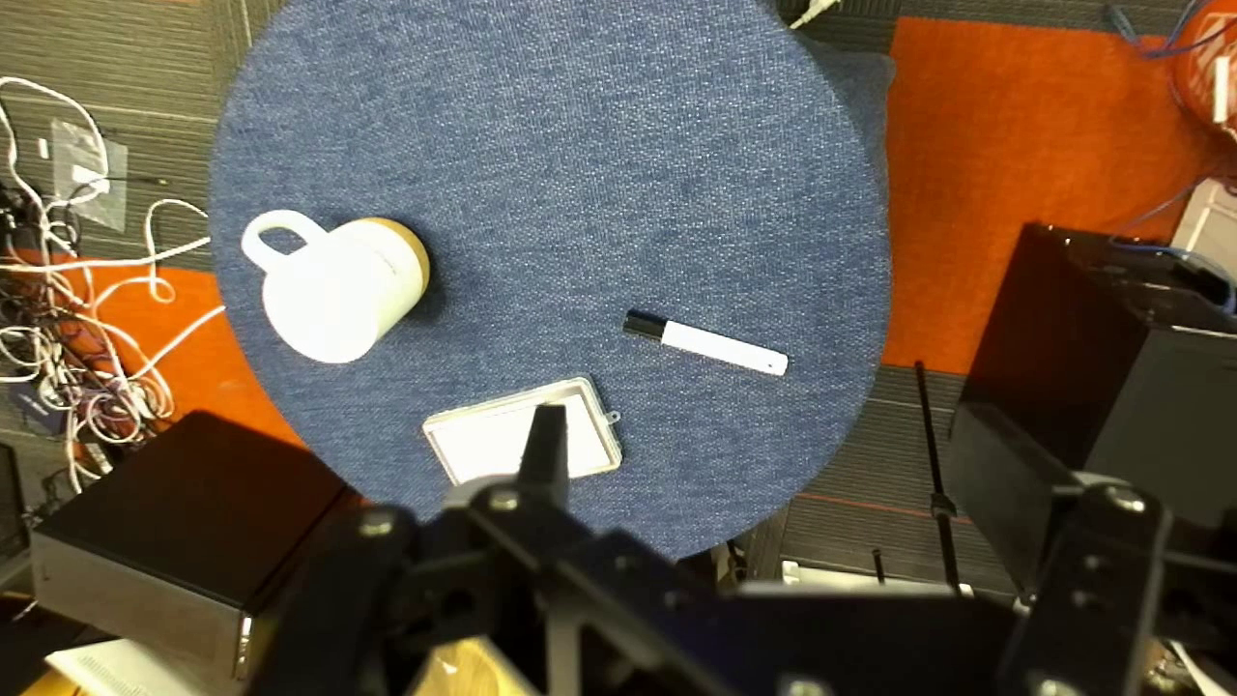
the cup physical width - 117 millimetres
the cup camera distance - 505 millimetres
